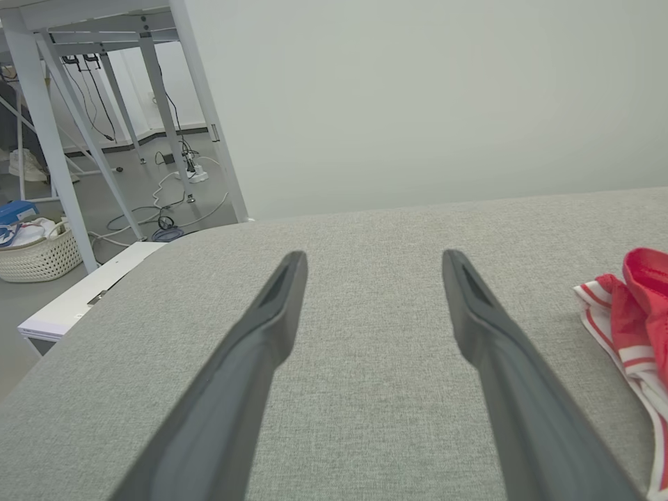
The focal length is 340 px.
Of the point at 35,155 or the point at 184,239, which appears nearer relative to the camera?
the point at 184,239

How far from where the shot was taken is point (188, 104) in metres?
2.537

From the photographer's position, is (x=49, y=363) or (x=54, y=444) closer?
(x=54, y=444)

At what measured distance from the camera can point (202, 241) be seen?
48.9cm

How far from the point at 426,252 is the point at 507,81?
0.431 metres

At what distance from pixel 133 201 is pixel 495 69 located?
5.905 feet

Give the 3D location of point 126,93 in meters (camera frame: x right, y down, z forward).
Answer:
(-1.537, -1.168, 2.543)

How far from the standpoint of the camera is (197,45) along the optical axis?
1.997ft

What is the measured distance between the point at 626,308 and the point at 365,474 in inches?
7.74

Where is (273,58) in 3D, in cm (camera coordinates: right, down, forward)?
(-10.7, -34.7, 60.3)

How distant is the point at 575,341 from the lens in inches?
9.08

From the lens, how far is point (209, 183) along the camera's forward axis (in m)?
1.840

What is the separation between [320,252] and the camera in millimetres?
388

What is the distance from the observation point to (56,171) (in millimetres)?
959

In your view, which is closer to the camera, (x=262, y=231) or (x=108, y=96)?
(x=262, y=231)

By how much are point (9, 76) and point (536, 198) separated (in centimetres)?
260.2

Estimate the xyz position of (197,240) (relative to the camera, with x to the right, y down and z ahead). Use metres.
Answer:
(-0.192, -0.015, 0.495)

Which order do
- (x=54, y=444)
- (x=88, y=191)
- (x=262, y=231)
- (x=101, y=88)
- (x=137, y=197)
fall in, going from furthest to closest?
(x=101, y=88)
(x=88, y=191)
(x=137, y=197)
(x=262, y=231)
(x=54, y=444)

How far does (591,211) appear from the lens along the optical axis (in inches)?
14.89

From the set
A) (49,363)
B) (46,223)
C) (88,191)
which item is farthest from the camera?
(88,191)

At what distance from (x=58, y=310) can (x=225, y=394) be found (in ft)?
2.868

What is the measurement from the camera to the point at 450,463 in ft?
0.621

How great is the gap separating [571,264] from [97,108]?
2.986 metres
